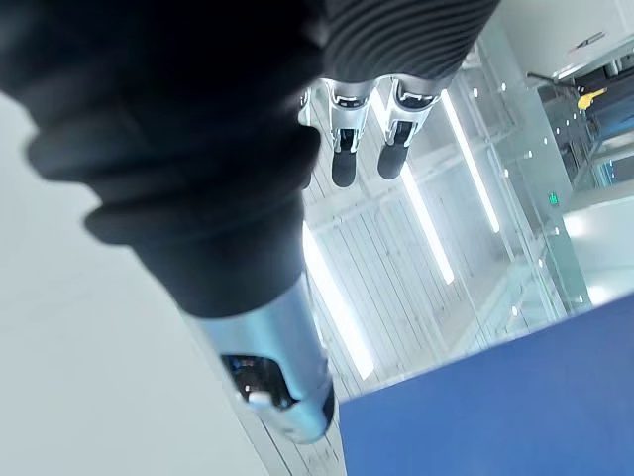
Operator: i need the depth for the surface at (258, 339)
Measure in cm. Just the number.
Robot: 8
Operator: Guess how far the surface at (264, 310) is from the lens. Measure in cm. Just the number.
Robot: 8
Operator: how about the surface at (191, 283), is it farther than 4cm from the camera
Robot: yes
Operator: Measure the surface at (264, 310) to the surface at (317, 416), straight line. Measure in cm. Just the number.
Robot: 5
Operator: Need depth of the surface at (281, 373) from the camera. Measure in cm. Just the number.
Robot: 9
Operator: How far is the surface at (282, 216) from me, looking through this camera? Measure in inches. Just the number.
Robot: 3
